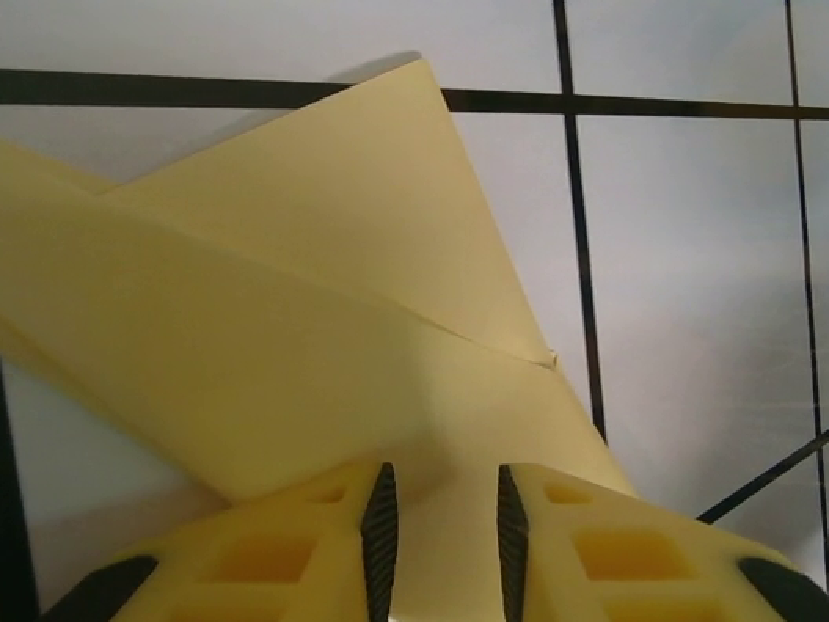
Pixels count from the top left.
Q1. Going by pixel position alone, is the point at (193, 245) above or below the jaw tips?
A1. above

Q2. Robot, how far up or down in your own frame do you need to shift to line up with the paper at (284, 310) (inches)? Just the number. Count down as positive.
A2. -1.1

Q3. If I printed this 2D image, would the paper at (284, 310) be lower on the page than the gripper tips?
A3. no

